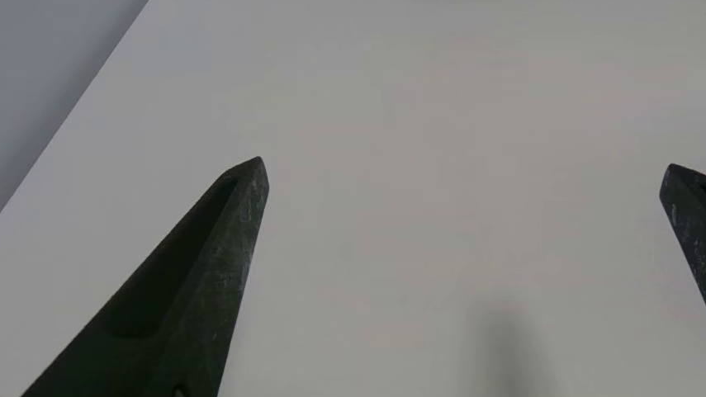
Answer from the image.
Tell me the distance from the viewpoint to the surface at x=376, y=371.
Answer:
The estimated depth of the surface at x=376, y=371 from the camera is 18.7 centimeters.
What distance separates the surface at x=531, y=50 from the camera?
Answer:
In this image, the depth of the surface at x=531, y=50 is roughly 30.2 centimeters.
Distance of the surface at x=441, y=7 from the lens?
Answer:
The estimated depth of the surface at x=441, y=7 from the camera is 36.1 centimeters.
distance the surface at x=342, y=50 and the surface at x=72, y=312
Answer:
The direct distance between the surface at x=342, y=50 and the surface at x=72, y=312 works out to 21.0 centimeters.
